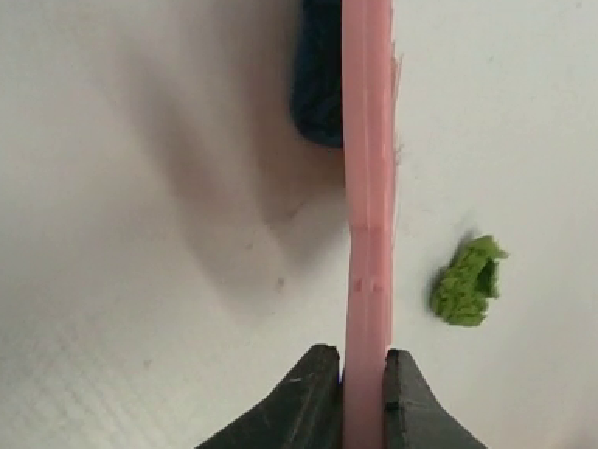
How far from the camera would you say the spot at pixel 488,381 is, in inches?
Somewhere near 16 in.
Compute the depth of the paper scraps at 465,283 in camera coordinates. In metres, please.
Its depth is about 0.33 m.
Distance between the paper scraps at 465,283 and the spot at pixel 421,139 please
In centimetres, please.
~8 cm
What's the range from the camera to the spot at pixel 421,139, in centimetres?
29 cm.
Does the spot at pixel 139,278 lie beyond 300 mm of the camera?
No
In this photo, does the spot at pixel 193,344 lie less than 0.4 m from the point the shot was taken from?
Yes
